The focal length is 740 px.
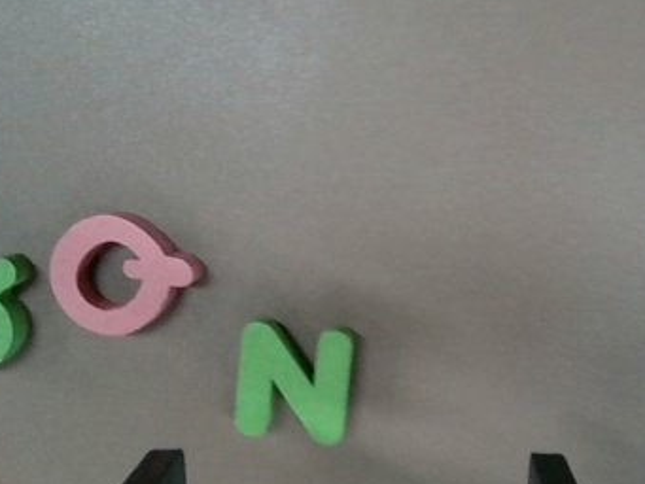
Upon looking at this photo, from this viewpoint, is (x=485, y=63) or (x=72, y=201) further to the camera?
(x=72, y=201)

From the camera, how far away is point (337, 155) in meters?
0.199

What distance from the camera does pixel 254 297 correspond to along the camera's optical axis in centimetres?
20.7

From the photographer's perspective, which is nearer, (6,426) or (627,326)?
(627,326)

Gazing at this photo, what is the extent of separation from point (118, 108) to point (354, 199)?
0.069 metres

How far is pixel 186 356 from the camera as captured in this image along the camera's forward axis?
212mm

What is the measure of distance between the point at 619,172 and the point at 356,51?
7.7 centimetres

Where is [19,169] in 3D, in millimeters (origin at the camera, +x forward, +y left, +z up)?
(212, 83, 20)

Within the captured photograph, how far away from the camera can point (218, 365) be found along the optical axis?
0.692 ft

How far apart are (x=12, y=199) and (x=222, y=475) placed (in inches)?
3.84

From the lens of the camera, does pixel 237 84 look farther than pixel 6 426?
No

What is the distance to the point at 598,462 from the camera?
7.82 inches

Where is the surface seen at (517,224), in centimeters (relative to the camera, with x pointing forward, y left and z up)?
(19.4, -5.3, 0.5)

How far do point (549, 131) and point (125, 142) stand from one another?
115mm

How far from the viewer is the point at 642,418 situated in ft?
0.641

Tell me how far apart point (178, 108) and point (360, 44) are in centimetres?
5.2

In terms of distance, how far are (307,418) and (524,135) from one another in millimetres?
96

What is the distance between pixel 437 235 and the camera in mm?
198

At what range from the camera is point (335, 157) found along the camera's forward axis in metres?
0.199

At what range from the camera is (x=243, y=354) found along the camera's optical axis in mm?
201

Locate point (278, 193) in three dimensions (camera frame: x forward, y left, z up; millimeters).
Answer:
(202, 11, 13)
